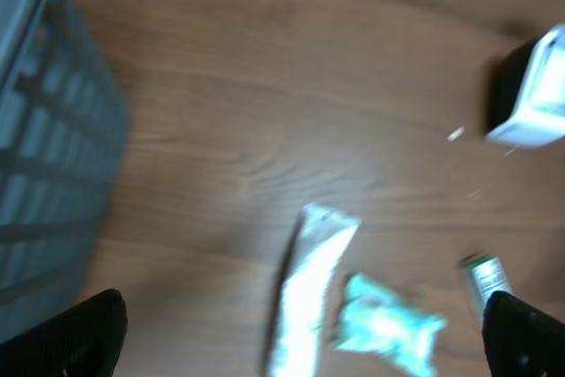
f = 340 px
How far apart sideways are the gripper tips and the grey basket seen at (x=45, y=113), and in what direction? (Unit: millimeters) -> 139 to the left
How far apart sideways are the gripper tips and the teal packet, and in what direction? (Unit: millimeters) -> 95 to the right
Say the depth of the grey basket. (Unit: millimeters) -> 185
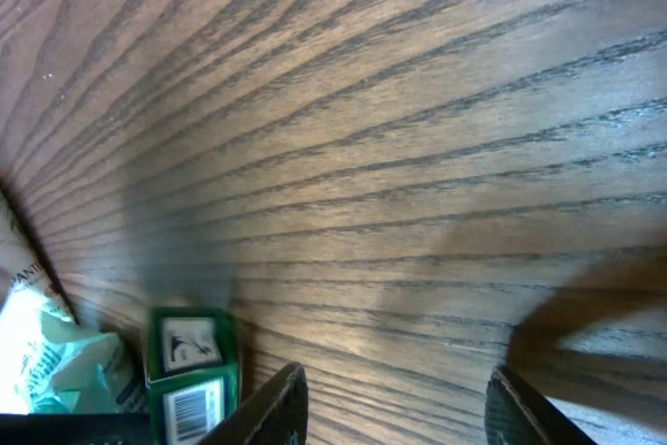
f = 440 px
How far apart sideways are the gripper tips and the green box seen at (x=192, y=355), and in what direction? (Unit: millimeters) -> 70 to the left
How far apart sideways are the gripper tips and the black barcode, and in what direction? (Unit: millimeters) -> 70 to the left
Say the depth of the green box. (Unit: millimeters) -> 150
